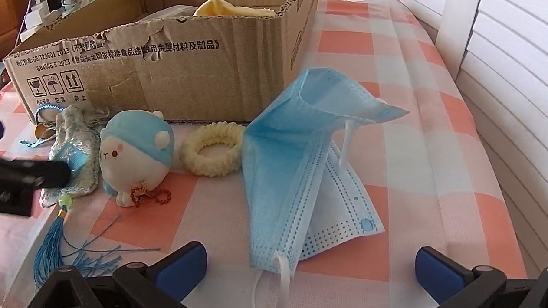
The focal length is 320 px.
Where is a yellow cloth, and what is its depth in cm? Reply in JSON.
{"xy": [215, 7], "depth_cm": 27.3}
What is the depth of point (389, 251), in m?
0.15
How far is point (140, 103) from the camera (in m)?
0.20
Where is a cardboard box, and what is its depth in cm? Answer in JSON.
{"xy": [188, 68], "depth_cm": 18.2}
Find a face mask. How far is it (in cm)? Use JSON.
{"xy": [309, 203], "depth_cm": 14.8}
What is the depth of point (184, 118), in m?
0.21
